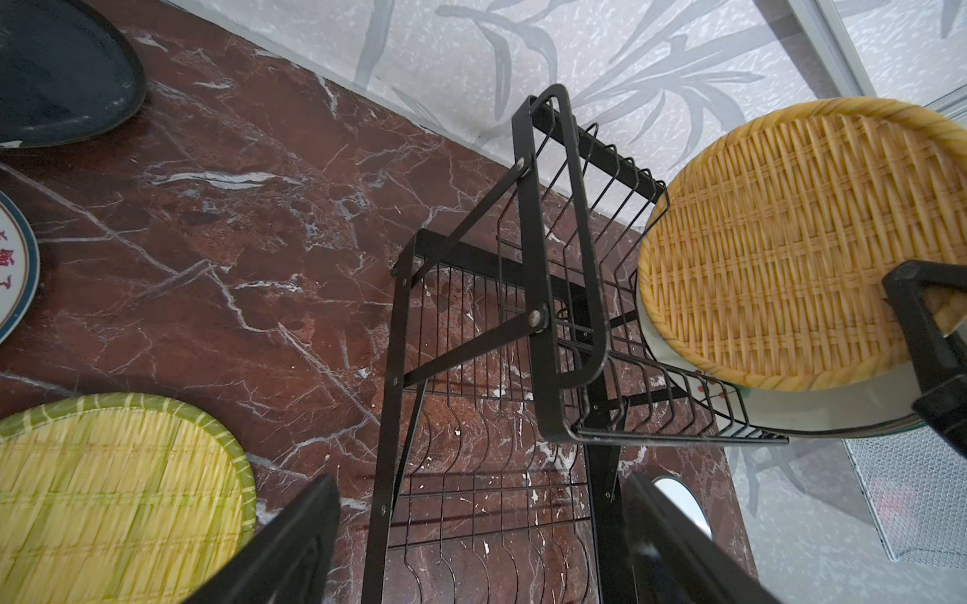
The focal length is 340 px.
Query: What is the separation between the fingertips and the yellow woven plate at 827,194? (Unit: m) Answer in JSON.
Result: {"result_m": 0.281}
